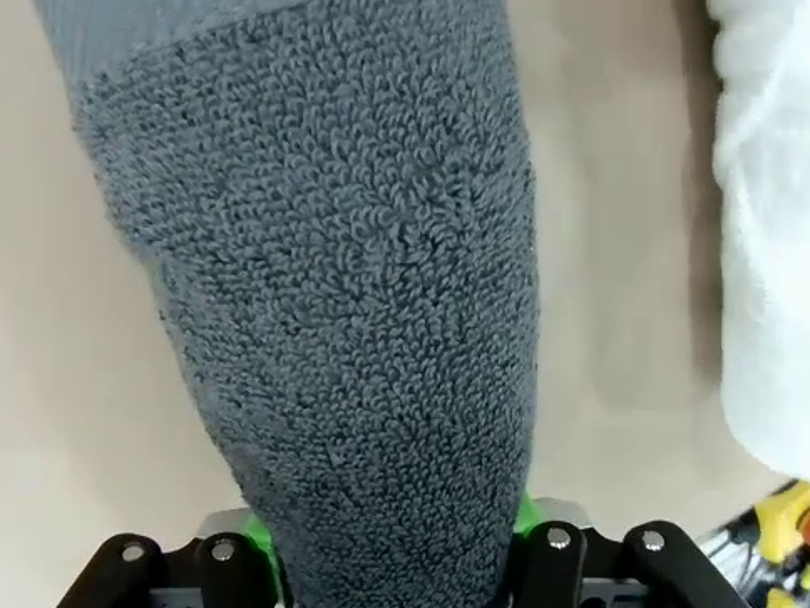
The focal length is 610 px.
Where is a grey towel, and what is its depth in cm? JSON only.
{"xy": [283, 56], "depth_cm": 7.5}
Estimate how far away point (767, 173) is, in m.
0.153
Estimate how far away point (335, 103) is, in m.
0.078
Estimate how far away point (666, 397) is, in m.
0.222
